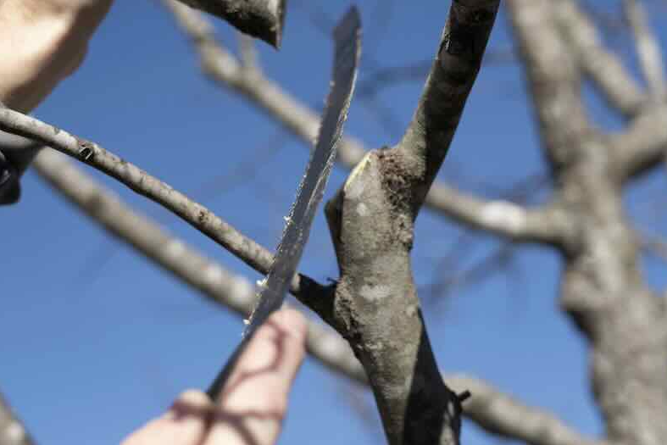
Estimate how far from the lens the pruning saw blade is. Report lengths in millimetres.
639 millimetres
